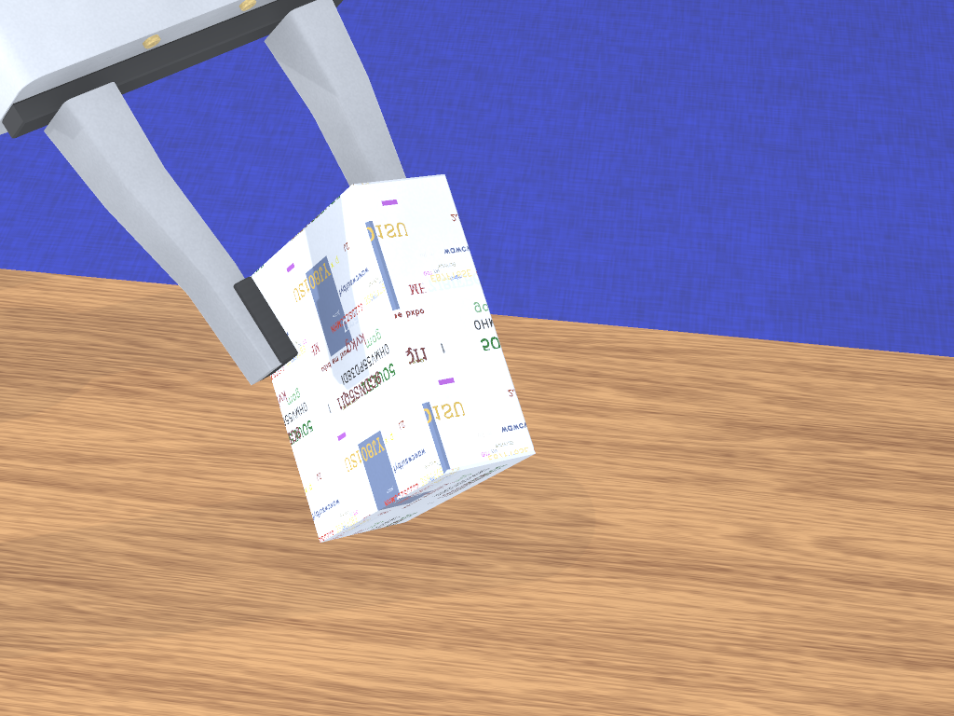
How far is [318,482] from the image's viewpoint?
0.502 m

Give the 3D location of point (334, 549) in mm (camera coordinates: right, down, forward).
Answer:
(-72, 97, 887)

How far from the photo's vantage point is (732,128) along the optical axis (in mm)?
2406

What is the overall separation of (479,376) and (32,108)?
13.6cm

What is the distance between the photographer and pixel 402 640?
84.5 centimetres

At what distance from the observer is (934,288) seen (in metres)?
2.165

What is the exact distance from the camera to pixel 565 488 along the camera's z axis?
919mm

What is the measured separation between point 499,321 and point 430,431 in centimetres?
56.6

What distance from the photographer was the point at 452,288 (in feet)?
1.532

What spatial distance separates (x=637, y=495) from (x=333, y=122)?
446 mm

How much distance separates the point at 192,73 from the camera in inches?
98.02

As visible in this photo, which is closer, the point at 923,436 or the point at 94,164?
the point at 94,164

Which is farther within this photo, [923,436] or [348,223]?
[923,436]

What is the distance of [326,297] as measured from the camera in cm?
48.3

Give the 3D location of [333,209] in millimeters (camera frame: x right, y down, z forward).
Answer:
(-39, -40, 473)

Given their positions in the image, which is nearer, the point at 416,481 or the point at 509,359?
the point at 416,481

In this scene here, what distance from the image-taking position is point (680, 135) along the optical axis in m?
2.392

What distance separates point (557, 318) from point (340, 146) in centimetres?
161.1

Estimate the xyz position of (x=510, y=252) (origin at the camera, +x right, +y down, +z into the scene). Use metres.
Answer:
(0.042, -0.133, 2.207)

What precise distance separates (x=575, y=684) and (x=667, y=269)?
54.98 inches

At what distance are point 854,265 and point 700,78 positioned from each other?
43.7cm
